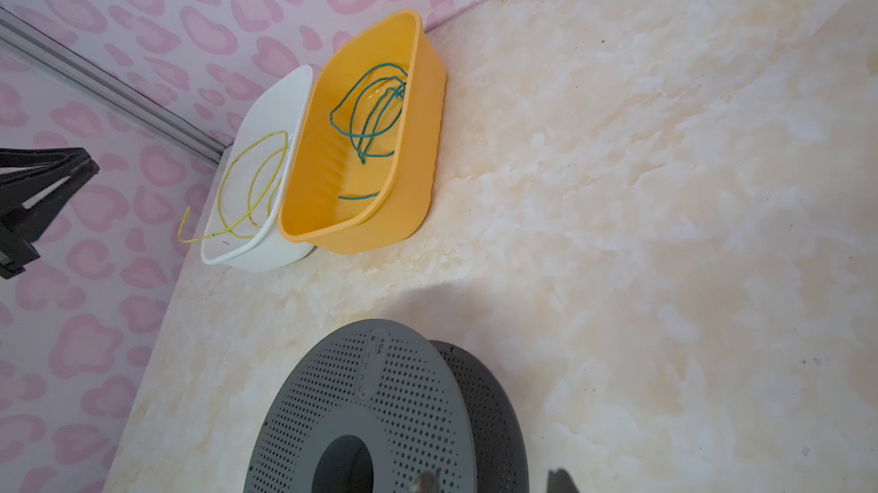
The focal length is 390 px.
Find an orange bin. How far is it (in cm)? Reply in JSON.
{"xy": [385, 45], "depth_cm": 45.2}
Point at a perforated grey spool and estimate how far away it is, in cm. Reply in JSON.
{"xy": [499, 441], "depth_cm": 26.3}
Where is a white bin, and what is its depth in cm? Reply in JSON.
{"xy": [261, 252], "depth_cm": 42.7}
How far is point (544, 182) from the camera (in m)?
0.328
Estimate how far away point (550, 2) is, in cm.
40.1
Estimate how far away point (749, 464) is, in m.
0.200
